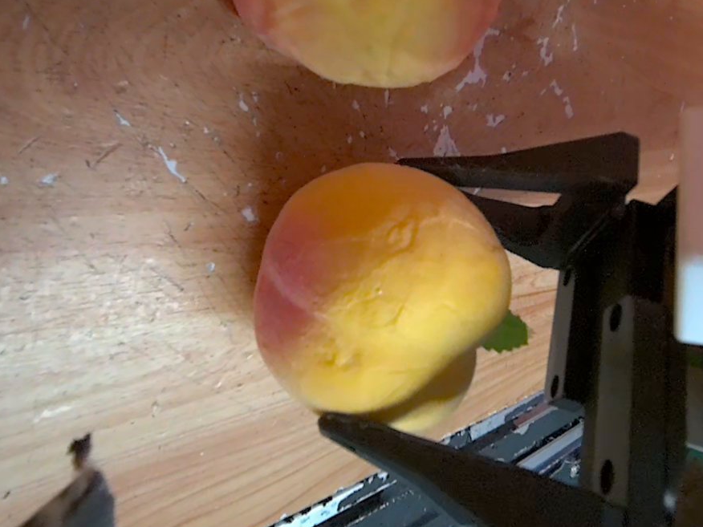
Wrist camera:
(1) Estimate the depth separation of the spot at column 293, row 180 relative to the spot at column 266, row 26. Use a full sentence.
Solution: Compared with the spot at column 266, row 26, the spot at column 293, row 180 is farther from the lens by 0.054 m.
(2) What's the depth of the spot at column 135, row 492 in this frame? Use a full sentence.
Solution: Looking through the camera, the spot at column 135, row 492 is about 0.190 m away.
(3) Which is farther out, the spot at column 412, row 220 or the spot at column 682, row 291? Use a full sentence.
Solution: Between the spot at column 682, row 291 and the spot at column 412, row 220, the one that lies farther from the camera is the spot at column 412, row 220.
